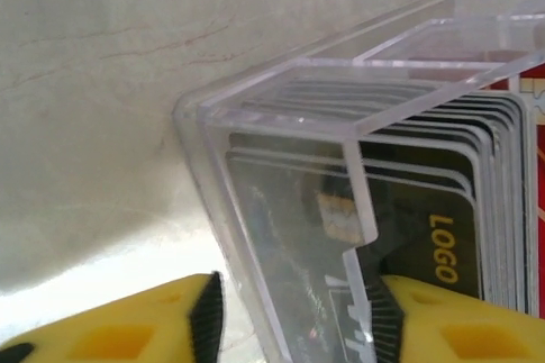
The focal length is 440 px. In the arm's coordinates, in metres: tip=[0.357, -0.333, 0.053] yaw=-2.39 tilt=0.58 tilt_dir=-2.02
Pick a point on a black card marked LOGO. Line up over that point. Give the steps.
Black card marked LOGO: pixel (439, 242)
Spot straight below the gripper: (265, 266)
Offset right in the picture ≈ 0.015 m
Offset up in the picture ≈ 0.019 m
Picture right, in the arm's axes = (cos(yaw), sin(yaw)) = (cos(-2.39), sin(-2.39)) = (-0.731, -0.683)
Picture up, in the arm's axes = (-sin(yaw), cos(yaw)) = (0.683, -0.731)
Move = offset right · picture right + offset up · picture up = 0.015 · (-0.731, -0.683) + 0.019 · (0.683, -0.731) = (0.002, -0.024) m
Target = tip + move = (0.357, -0.333) + (0.002, -0.024) = (0.359, -0.357) m
Length of the move = √(0.002² + (-0.024)²) = 0.024 m
Lined up before moving (within 0.02 m)? 0.024 ≥ 0.02, so no
